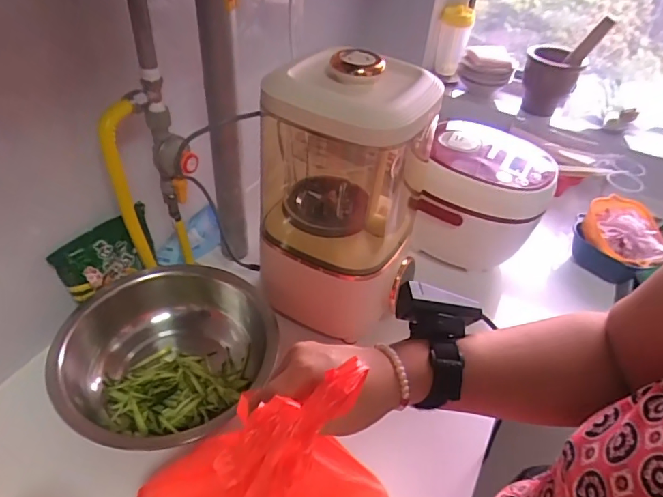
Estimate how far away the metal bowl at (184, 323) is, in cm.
65.7
